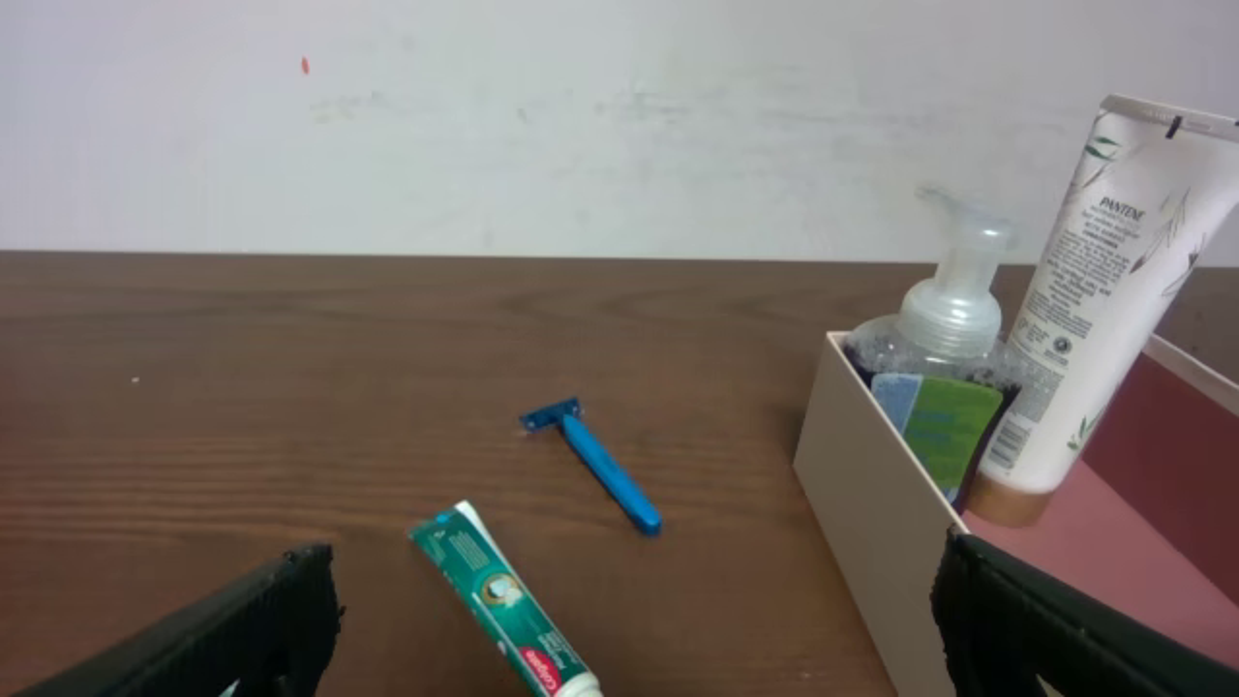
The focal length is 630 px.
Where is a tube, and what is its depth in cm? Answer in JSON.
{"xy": [1150, 200], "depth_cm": 25.3}
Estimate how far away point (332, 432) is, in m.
0.38
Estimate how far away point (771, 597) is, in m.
0.29
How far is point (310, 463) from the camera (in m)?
0.35
